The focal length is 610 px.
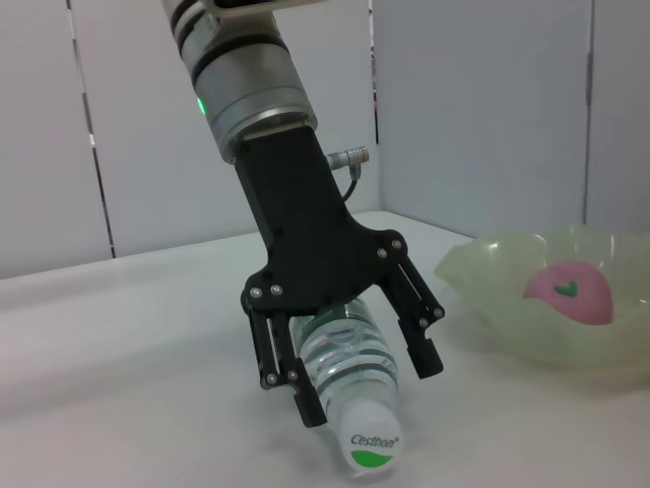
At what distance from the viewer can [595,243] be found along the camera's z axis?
548mm

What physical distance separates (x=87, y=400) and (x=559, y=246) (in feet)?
1.347

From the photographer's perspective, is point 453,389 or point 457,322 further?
point 457,322

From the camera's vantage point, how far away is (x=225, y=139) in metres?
0.317

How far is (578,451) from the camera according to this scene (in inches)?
13.31

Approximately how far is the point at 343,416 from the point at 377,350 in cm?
6.0

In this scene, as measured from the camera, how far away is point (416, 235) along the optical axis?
0.793 metres

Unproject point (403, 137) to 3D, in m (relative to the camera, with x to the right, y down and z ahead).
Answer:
(0.100, -0.151, 0.858)

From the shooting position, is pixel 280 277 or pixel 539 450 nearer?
pixel 280 277

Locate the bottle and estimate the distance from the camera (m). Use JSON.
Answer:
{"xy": [349, 371], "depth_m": 0.346}

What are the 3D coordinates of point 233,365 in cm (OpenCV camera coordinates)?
(-7.6, 9.1, 47.0)

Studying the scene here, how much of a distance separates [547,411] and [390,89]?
58.6 cm

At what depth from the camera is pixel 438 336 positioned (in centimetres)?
49.6

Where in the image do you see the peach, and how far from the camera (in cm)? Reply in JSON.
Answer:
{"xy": [569, 292], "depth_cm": 46.1}

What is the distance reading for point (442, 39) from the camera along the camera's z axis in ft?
2.434

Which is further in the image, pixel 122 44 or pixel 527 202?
pixel 122 44

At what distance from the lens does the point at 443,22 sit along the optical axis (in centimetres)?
73.4

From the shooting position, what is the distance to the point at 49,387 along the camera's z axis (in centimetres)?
45.9

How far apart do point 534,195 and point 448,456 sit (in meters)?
0.384

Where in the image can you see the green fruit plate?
(508, 305)
